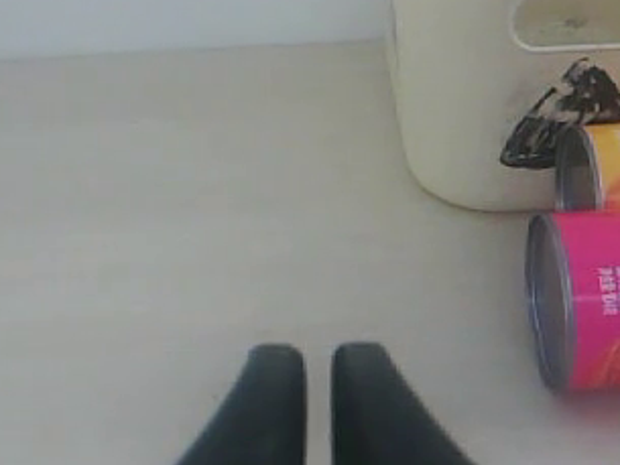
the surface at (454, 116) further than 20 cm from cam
Yes.
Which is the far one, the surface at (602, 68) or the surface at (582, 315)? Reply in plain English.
The surface at (602, 68), by depth.
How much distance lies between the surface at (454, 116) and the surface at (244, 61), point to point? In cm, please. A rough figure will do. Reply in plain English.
Estimated: 24 cm.
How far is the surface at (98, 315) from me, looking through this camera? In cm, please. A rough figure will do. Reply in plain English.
About 44 cm.
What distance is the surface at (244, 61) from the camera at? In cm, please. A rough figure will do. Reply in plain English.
The surface at (244, 61) sits about 66 cm away.
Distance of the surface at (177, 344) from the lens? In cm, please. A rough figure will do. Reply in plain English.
Roughly 42 cm.
